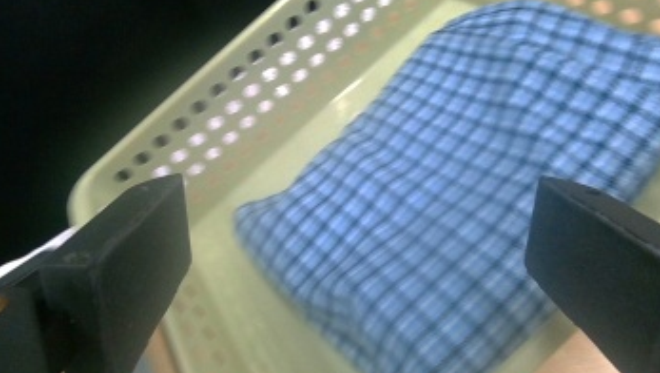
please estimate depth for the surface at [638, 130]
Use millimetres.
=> 165
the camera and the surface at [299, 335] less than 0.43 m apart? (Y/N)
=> Y
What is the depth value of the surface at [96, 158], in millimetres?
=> 951
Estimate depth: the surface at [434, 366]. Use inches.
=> 6.0
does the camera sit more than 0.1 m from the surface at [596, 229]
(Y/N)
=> N
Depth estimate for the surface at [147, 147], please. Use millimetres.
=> 241
